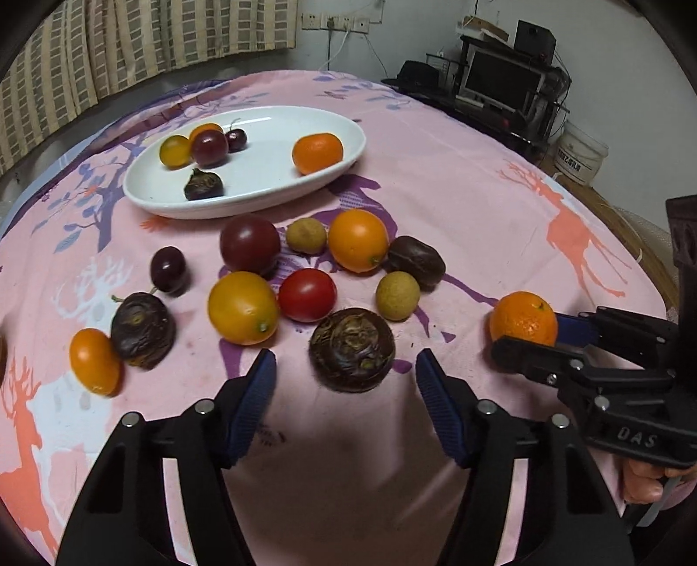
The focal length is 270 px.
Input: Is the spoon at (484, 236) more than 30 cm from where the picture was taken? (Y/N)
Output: not in view
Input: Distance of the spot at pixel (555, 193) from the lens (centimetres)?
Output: 28.7 cm
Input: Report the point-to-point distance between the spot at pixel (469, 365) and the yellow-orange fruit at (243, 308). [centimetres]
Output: 12.4 cm
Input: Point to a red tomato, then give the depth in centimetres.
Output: (307, 295), 13.4 cm
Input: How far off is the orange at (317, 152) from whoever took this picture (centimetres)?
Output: 20.6 cm
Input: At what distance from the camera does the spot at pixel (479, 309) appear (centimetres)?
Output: 16.2 cm
